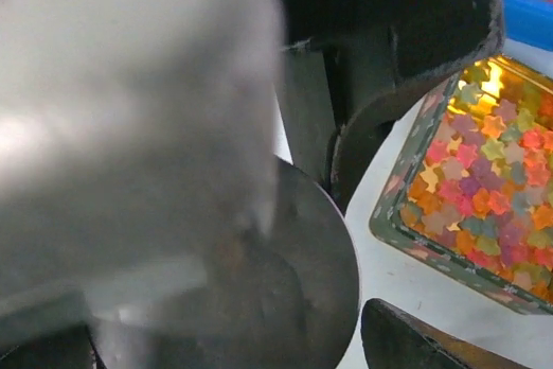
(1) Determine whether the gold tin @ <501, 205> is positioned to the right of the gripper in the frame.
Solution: Yes
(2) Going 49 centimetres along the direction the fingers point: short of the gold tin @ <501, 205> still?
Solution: No
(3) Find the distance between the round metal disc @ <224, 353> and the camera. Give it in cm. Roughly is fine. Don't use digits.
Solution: Thirteen centimetres
